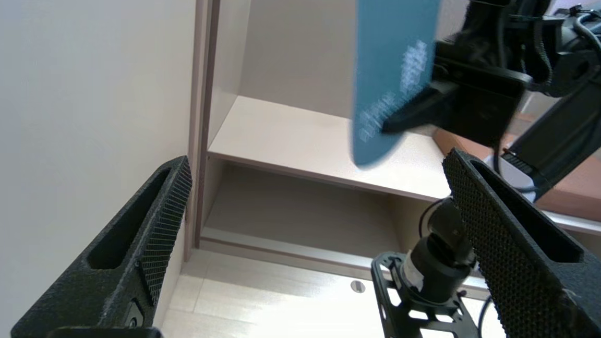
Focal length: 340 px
Seen from the camera, the surface at (274, 317) lies at a depth of 101.0 cm.
The estimated depth of the surface at (322, 94) from the camera is 129.5 cm.
The distance from the surface at (275, 302) to the surface at (292, 86) is 76.2 cm.
The camera is separated from the surface at (271, 333) by 97.0 cm.
The segment joining the surface at (274, 317) and the surface at (547, 129) has a length of 86.6 cm.
The depth at the surface at (292, 86) is 127.7 cm.
Measured from the camera, the surface at (275, 302) is 104.8 cm away.
The straight-line distance between the surface at (322, 94) and the surface at (271, 333) is 84.1 cm.
